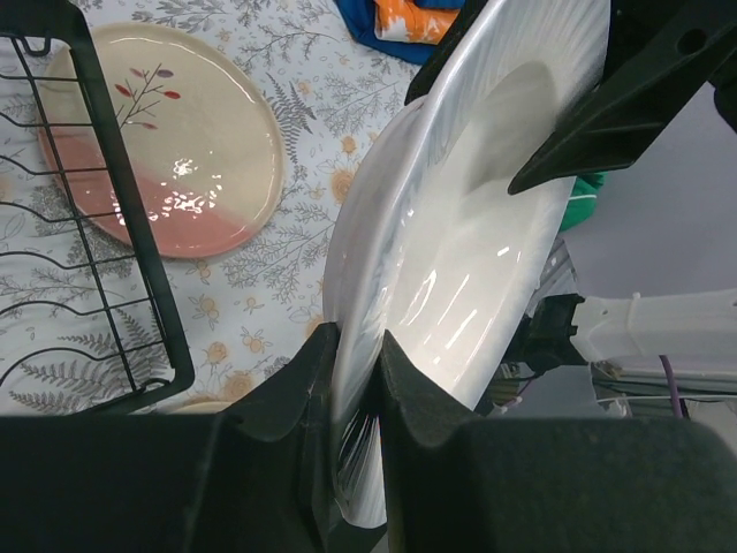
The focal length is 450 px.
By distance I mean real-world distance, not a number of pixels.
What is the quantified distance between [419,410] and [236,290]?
37.3cm

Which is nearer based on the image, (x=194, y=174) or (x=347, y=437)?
(x=347, y=437)

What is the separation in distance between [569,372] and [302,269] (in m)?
0.57

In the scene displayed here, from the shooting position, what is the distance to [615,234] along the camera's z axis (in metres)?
0.76

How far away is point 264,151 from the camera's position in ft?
1.50

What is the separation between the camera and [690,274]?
71.3 centimetres

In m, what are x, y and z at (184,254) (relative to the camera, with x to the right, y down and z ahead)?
(-0.152, -0.023, 0.391)

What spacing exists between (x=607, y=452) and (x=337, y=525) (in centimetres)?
50.0

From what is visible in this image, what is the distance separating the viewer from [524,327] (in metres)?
0.59

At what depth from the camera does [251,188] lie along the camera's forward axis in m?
0.44

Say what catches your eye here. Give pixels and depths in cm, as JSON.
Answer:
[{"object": "white plate", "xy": [461, 254], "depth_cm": 22.0}]

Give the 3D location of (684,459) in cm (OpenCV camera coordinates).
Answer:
(2.3, 1.2, 3.1)

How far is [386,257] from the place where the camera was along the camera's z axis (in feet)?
0.35

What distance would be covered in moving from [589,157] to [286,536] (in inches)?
8.18

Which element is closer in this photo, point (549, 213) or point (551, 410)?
point (549, 213)

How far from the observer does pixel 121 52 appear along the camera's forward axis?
38.0 centimetres

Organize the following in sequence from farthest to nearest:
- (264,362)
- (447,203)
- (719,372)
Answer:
(719,372) > (264,362) > (447,203)

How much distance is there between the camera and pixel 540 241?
0.24 m
